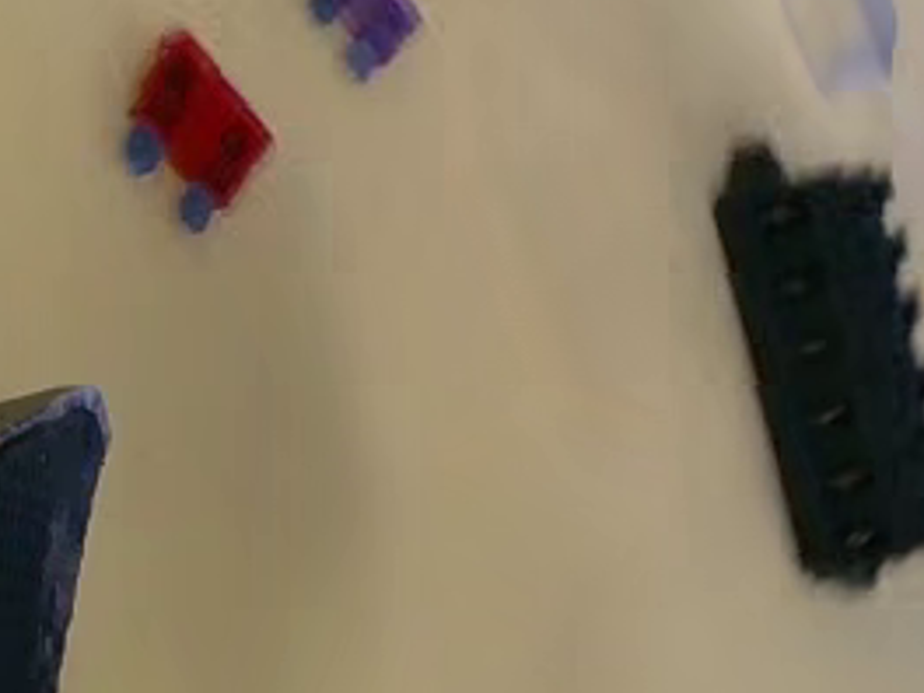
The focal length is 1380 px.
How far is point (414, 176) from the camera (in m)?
0.209
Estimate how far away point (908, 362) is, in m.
0.317
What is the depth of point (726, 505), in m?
0.290
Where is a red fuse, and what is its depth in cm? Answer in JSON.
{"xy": [194, 127], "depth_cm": 16.2}
